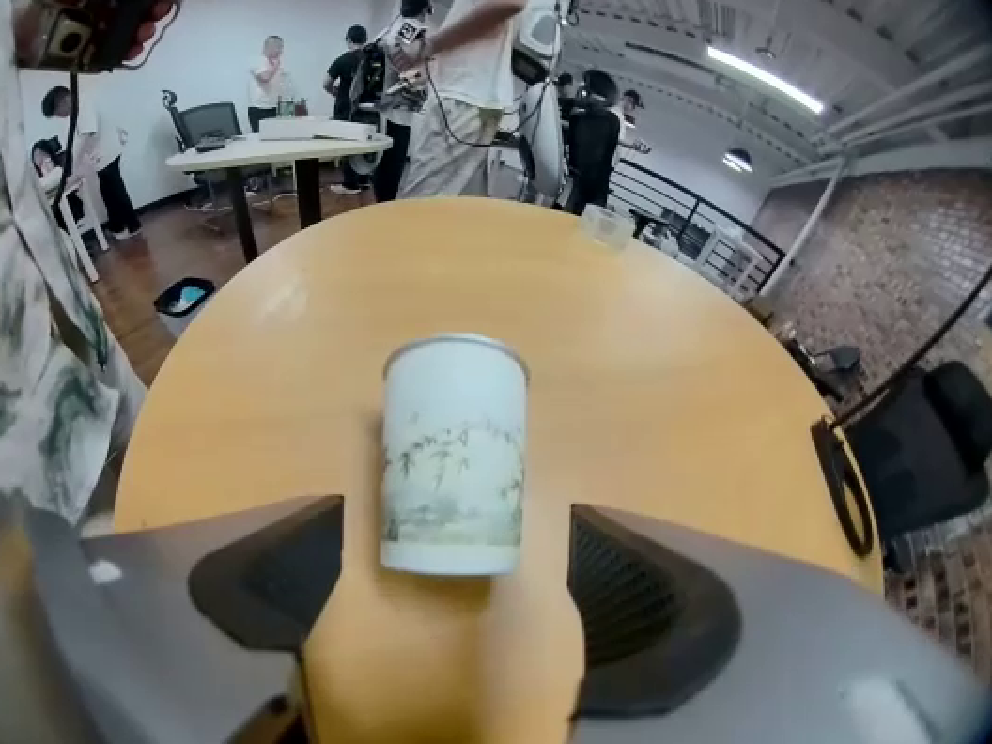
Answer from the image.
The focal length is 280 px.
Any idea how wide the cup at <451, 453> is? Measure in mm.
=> 59 mm
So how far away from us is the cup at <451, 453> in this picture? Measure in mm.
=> 101 mm
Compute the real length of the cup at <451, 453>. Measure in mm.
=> 91 mm
